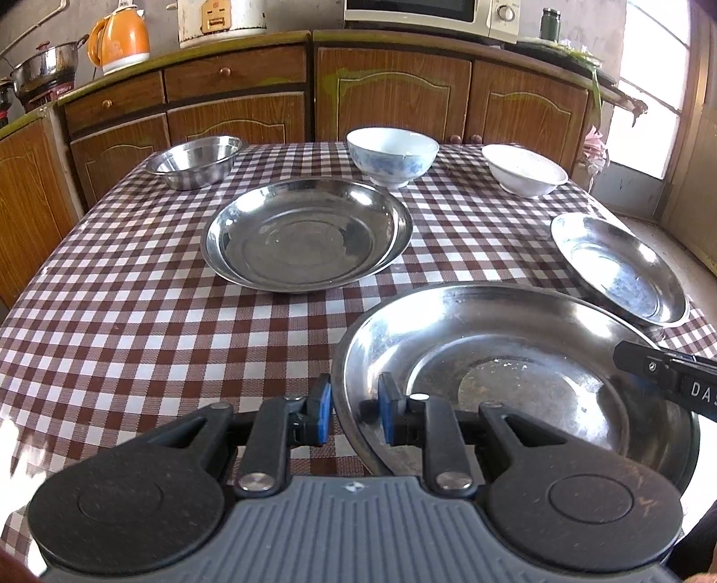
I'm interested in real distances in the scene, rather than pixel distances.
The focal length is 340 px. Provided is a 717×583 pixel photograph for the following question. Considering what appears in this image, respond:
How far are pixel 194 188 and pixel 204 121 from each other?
1.320ft

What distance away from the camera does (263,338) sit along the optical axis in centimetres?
24.6

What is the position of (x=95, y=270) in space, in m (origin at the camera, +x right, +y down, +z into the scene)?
(-0.300, -0.040, 0.295)

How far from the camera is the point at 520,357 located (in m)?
0.194

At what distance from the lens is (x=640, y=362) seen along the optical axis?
150mm

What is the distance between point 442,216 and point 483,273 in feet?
0.395

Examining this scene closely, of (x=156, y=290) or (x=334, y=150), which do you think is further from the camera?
(x=334, y=150)

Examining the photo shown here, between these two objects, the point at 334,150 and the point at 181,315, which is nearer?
the point at 181,315

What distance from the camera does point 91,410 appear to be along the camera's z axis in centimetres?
18.3

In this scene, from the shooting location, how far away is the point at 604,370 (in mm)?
173

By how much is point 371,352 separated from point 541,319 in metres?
0.123

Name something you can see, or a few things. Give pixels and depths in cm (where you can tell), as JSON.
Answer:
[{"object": "wooden cabinet", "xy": [395, 89], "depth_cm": 66.0}, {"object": "small steel bowl", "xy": [194, 160]}, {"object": "table", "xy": [112, 322], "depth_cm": 24.7}, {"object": "orange kettle", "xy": [119, 41]}, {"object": "white bowl", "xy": [524, 169]}, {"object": "blue-patterned porcelain bowl", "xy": [392, 155], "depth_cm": 37.7}]

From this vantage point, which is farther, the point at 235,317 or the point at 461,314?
the point at 235,317

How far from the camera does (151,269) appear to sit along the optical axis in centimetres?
30.4

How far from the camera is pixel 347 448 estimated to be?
18.4 cm

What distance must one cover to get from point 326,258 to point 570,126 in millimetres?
858

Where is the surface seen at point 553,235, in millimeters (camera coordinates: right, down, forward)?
(219, -77, 319)

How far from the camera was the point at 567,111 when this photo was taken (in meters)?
0.663
